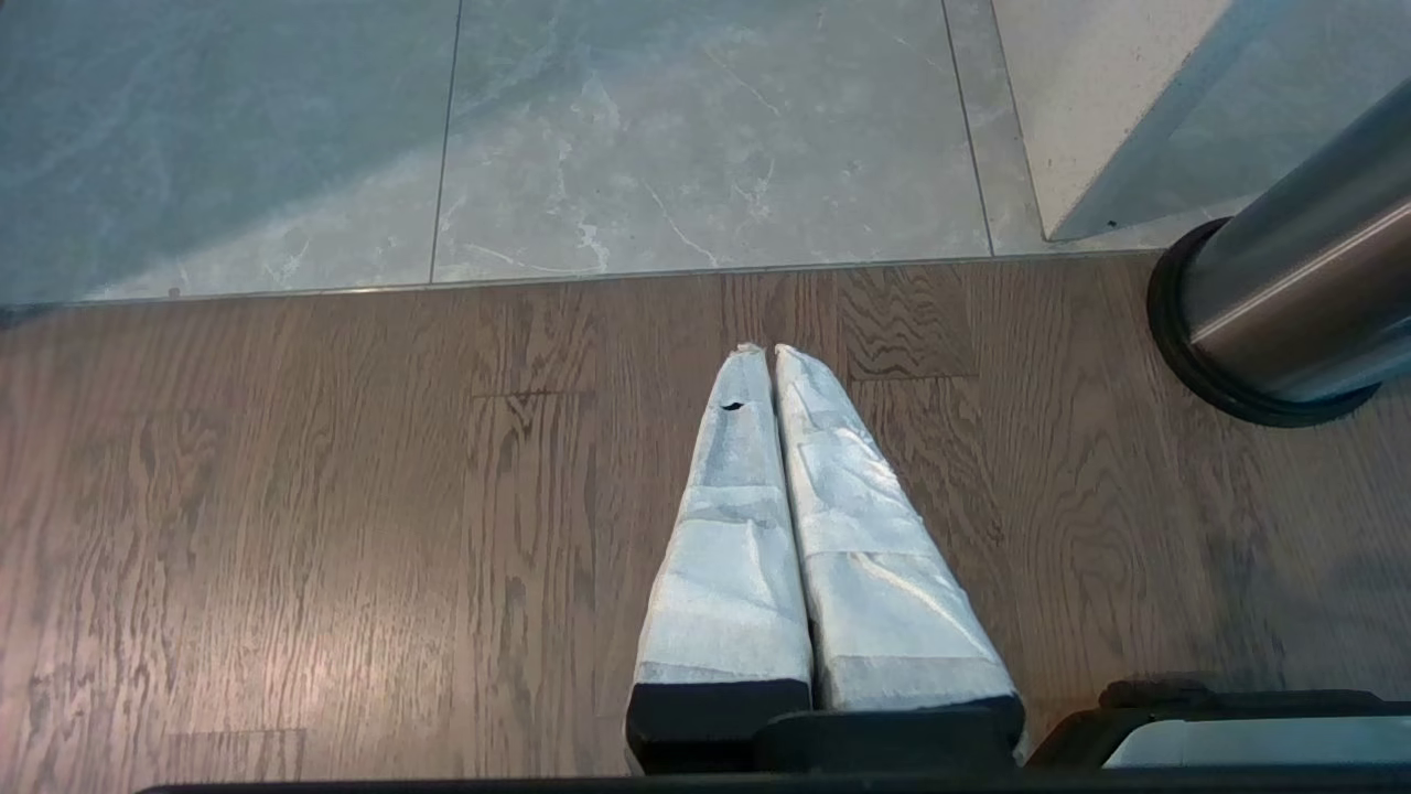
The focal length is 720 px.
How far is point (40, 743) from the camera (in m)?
0.66
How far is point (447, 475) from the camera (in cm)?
72.1
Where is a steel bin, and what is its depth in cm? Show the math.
Pixel: (1278, 299)
Edges: (1266, 191), (1394, 375)
Apparent size = √((1394 − 1266)² + (375 − 191)²) = 224 px
True size ≈ 18.7 cm
Depth = focal length × true size ÷ apparent size = 720 × 18.7 ÷ 224 = 60.1 cm
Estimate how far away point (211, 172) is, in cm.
84.8
